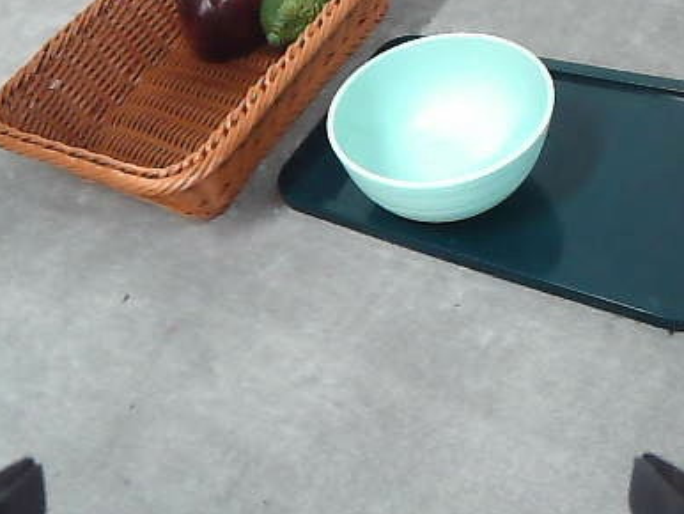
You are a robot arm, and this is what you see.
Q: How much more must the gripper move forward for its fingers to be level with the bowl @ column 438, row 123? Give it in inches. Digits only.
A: 14.6
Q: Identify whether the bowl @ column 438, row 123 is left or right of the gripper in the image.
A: right
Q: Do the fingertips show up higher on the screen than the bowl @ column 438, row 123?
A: no
